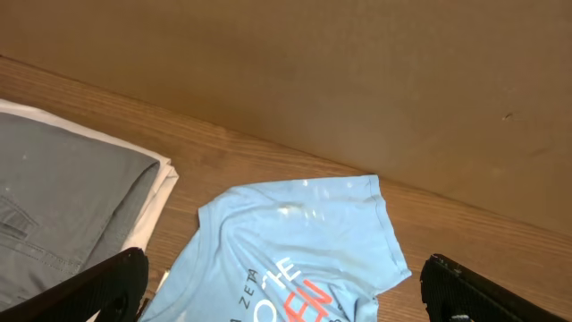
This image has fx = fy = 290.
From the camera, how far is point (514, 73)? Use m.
0.298m

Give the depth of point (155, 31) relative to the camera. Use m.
0.350m

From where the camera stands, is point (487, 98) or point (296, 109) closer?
point (487, 98)

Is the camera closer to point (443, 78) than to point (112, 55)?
yes

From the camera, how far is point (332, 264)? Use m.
0.456m

